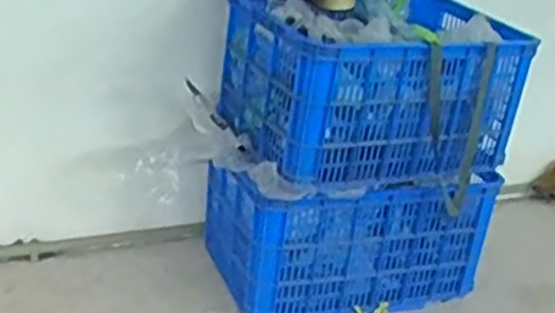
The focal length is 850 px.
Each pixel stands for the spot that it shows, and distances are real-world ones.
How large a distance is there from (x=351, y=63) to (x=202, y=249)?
0.734 metres

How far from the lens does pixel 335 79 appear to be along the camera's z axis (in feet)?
5.320

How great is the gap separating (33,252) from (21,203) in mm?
126

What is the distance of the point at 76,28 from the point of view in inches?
71.56

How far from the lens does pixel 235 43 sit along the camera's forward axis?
6.257 ft

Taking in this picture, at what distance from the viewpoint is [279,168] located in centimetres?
171.2

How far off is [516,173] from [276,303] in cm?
134.7

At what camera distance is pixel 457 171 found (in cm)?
184.1

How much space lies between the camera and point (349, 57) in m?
1.621

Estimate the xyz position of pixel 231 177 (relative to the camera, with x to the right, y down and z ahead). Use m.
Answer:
(-0.099, 0.045, 1.856)

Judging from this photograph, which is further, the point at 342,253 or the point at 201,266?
the point at 201,266

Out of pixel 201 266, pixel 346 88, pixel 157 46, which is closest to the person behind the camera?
pixel 346 88

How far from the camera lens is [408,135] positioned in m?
1.778

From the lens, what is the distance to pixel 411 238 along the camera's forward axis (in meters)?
1.876

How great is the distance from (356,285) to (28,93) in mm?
835

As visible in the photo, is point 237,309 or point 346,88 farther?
point 237,309

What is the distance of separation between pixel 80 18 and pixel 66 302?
0.607 m

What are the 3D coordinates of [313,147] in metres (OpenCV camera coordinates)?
(0.071, -0.017, 1.676)

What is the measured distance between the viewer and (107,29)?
182.2 centimetres

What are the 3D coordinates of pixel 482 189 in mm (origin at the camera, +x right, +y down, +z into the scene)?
(456, 73, 1865)

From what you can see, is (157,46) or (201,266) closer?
(157,46)

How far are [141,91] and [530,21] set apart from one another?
1454 millimetres

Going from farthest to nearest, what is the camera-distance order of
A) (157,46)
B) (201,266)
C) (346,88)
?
(201,266) → (157,46) → (346,88)
